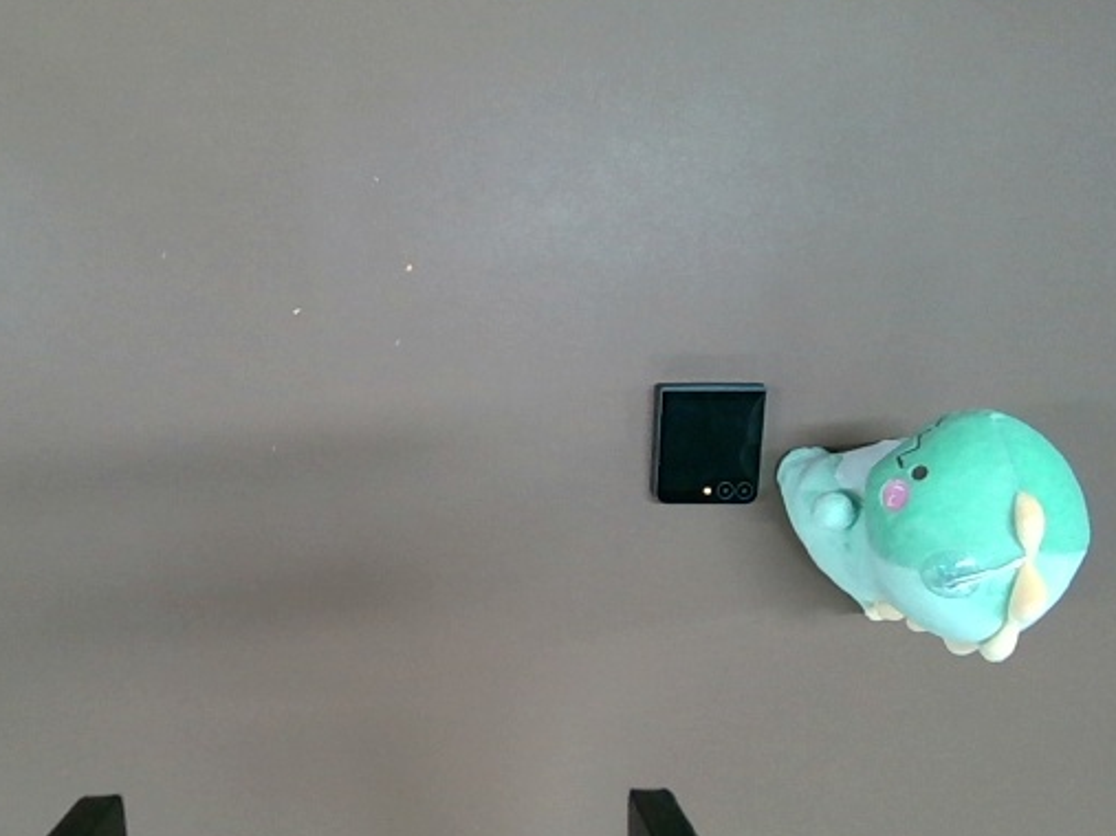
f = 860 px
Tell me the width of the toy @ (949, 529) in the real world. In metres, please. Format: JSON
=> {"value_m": 0.155}
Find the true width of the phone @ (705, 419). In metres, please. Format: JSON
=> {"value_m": 0.072}
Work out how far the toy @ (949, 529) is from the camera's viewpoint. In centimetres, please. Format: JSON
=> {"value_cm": 42.9}
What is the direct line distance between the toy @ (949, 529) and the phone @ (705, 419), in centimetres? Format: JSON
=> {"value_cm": 18.6}
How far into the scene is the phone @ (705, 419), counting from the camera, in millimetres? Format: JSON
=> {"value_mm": 583}
